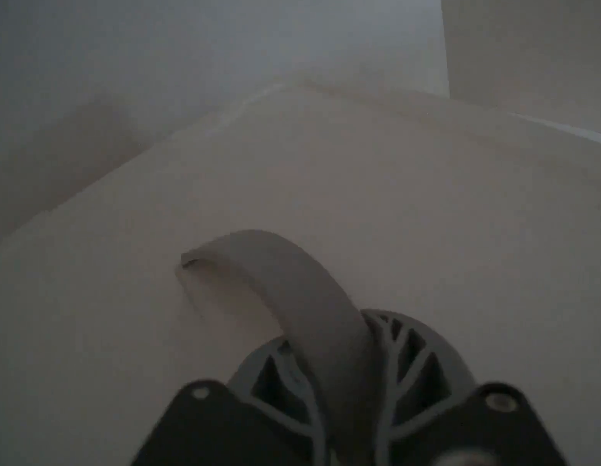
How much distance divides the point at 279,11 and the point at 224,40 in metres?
0.073

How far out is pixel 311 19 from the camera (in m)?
0.410

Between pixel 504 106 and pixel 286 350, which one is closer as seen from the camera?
pixel 286 350

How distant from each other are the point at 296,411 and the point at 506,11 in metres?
0.587

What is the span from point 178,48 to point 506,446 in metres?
0.381

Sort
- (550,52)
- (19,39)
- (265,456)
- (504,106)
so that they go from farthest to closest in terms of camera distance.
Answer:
(504,106), (550,52), (19,39), (265,456)

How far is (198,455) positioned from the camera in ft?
0.215

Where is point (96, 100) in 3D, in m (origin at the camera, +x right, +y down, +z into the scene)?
(-0.178, -0.112, 0.317)

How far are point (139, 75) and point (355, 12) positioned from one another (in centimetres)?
27.4

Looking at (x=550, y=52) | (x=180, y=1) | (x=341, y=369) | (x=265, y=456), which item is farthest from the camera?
(x=550, y=52)

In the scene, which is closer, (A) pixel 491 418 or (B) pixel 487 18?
(A) pixel 491 418

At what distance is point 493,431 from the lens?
6.4cm

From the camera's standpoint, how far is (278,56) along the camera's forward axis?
0.405m

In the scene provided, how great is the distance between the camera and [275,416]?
77 millimetres

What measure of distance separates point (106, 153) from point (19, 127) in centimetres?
7.5

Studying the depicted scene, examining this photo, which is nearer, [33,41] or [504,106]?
[33,41]

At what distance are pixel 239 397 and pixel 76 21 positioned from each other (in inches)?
13.03

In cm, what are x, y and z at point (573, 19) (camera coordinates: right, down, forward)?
(34.5, -27.5, 39.3)

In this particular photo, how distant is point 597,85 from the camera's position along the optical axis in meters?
0.424

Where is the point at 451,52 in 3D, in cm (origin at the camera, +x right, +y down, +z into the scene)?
(24.7, -30.1, 57.4)

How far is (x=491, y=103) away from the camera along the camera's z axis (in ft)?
1.904

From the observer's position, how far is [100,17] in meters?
0.290

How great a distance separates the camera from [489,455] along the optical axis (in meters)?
0.059
